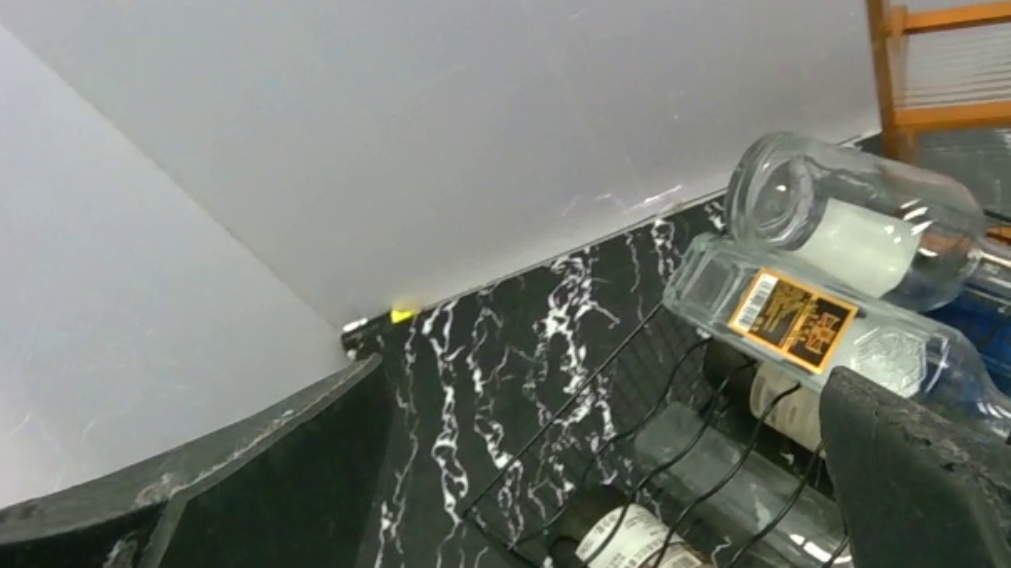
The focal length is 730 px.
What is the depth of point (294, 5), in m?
0.61
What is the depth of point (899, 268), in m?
0.47
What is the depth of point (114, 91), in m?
0.63
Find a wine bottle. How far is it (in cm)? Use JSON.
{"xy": [849, 209], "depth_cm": 51.3}
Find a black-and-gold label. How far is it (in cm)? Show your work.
Pixel: (791, 316)
Edge pixels: (776, 351), (808, 287)
Apparent size = sqrt((808 - 776)^2 + (351 - 287)^2) = 72 px
Real size: about 4.4 cm
Depth = focal length * real size / apparent size = 730 * 4.4 / 72 = 44.6 cm
